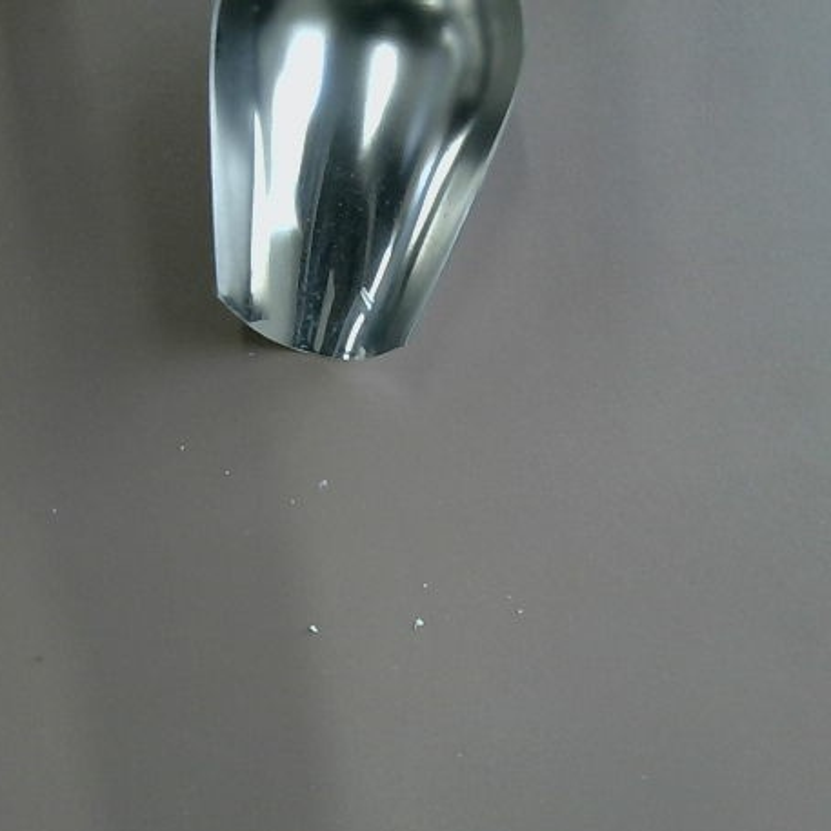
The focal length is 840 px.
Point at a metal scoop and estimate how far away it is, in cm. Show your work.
Location: (360, 110)
Edge pixels: (213, 180), (480, 180)
Size in the image = 480 - 213 = 267 px
Physical size: about 8.8 cm
Depth = focal length * physical size / size in the image = 840 * 8.8 / 267 = 27.7 cm
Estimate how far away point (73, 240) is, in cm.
30.8
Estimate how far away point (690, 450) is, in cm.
30.6
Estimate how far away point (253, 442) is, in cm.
31.1
